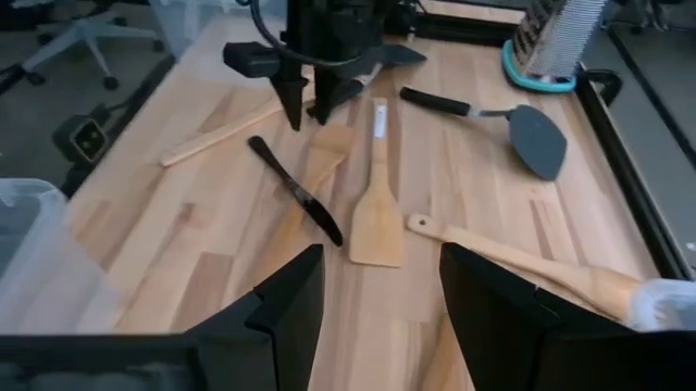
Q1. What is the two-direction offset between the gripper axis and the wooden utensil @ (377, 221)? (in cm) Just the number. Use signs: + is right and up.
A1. 1.8, -12.9

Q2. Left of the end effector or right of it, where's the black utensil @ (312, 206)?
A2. left

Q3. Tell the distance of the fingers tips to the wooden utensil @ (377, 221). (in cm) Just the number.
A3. 33.2

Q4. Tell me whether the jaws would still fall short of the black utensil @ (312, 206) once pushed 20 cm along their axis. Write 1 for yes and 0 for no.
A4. 1

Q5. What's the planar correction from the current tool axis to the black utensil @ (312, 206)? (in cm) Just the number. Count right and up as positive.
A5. -6.3, -11.3

